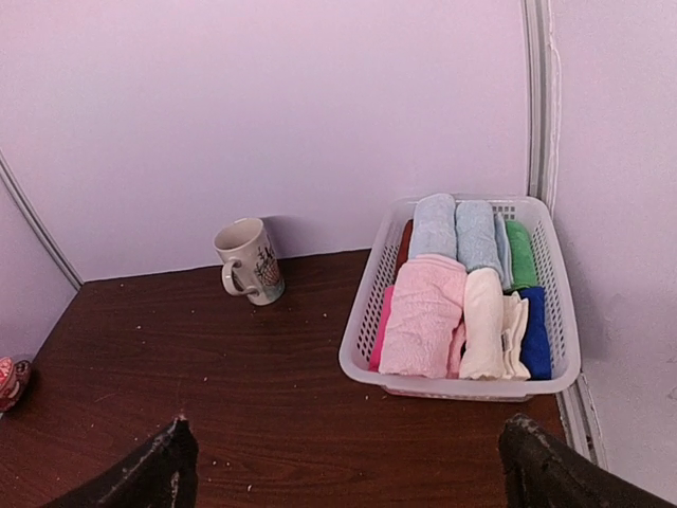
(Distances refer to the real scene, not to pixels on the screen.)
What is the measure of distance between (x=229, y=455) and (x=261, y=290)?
284mm

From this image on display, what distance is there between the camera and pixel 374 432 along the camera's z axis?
408 mm

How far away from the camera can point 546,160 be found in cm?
48.0

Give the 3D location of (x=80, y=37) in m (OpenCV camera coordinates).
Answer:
(-0.469, -0.382, 0.440)

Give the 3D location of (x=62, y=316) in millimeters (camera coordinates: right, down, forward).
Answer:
(-766, 177, 760)

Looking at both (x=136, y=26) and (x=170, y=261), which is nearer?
(x=136, y=26)

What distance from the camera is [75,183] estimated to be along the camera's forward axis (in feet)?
2.151

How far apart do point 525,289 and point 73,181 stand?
0.910m

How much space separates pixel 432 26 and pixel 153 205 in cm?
61.8

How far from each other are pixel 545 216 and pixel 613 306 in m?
0.186

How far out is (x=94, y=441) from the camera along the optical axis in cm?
45.1

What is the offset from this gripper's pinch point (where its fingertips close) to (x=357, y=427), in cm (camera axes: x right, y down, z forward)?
(1.5, 16.7, 32.7)

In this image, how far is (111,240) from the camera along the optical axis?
76.0 centimetres

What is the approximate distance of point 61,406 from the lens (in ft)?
1.698

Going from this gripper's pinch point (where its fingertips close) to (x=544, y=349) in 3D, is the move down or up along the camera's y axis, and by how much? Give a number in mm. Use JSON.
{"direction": "down", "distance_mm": 55}

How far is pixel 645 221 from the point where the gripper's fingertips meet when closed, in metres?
0.324

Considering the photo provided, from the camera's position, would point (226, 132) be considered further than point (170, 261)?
No

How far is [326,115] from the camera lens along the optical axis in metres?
0.526

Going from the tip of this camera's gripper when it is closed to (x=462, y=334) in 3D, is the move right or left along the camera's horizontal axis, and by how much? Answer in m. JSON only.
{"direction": "right", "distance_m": 0.129}

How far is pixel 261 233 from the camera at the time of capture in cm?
56.5

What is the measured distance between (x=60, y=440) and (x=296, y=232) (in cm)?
62.6

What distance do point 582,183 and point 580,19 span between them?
0.666ft

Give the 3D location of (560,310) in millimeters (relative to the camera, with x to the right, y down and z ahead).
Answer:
(250, 68, 360)

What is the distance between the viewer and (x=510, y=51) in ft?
1.367

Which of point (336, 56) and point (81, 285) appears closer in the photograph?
point (336, 56)

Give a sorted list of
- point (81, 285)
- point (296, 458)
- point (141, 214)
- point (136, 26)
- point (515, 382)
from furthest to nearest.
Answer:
point (81, 285) > point (141, 214) > point (136, 26) > point (296, 458) > point (515, 382)

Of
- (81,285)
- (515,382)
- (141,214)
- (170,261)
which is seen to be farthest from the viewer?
(81,285)
